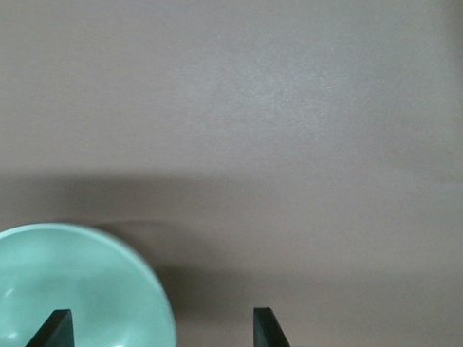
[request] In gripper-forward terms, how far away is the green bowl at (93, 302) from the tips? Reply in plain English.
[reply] The gripper's remaining advance to be level with the green bowl at (93, 302) is 3.0 in.
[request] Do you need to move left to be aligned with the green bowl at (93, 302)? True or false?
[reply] true
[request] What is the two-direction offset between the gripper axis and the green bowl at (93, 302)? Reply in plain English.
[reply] The sideways and vertical offset from the gripper's axis to the green bowl at (93, 302) is 2.0 in to the left and 1.1 in down.
